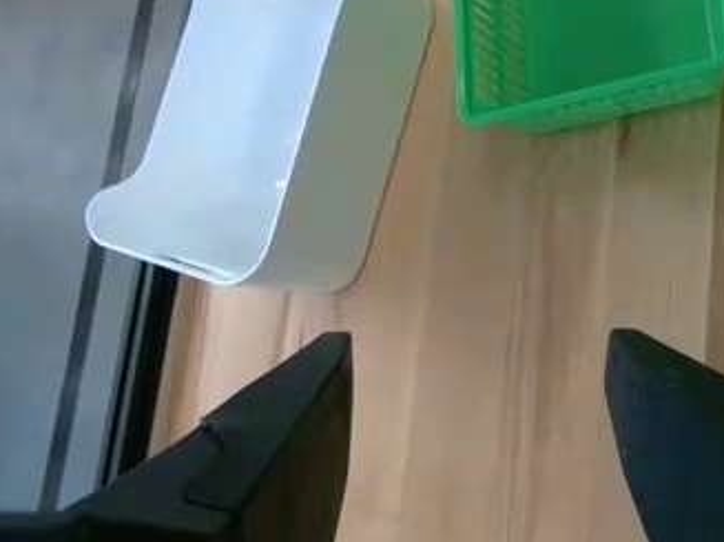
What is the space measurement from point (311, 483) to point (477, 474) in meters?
0.27

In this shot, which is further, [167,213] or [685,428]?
[167,213]

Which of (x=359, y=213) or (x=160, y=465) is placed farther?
(x=359, y=213)

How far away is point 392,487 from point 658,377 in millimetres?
287

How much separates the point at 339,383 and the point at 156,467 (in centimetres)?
2.8

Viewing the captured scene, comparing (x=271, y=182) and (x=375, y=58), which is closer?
(x=375, y=58)

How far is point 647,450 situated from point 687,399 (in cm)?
1.3

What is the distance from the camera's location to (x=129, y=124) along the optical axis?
2.06 meters

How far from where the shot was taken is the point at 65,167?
2.20 m

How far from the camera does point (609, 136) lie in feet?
1.05

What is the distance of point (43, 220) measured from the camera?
2213mm

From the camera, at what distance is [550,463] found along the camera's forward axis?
1.026 feet

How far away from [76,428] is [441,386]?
1814 mm

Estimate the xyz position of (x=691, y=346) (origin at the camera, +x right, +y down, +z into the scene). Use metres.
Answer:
(0.136, 0.031, 0.285)

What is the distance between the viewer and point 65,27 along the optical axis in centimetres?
235.0

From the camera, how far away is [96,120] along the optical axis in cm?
215.5

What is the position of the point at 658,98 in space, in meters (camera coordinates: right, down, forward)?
(0.125, -0.072, 0.288)

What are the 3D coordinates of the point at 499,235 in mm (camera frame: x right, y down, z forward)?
(67, -17, 345)

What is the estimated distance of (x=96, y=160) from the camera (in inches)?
83.43

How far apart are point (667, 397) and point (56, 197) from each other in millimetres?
2325

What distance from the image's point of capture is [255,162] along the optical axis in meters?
0.45

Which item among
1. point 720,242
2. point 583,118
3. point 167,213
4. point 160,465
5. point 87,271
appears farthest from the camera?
point 87,271

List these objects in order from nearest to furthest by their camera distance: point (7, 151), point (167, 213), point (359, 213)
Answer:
point (359, 213) < point (167, 213) < point (7, 151)
